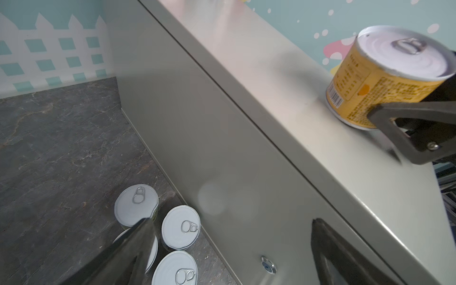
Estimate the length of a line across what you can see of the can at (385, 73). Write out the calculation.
Real size ≈ 6.9 cm
Endpoints: (356, 36), (408, 102)
Apparent size = sqrt((408 - 356)^2 + (102 - 36)^2) = 84 px
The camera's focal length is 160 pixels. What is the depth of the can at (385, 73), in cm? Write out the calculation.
Depth = focal length * real size / apparent size = 160 * 6.9 / 84 = 13.1 cm
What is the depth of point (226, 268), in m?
0.358
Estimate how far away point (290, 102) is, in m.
0.159
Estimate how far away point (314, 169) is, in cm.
12.8
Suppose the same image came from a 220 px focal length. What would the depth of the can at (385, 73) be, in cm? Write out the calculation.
Depth = focal length * real size / apparent size = 220 * 6.9 / 84 = 18.1 cm
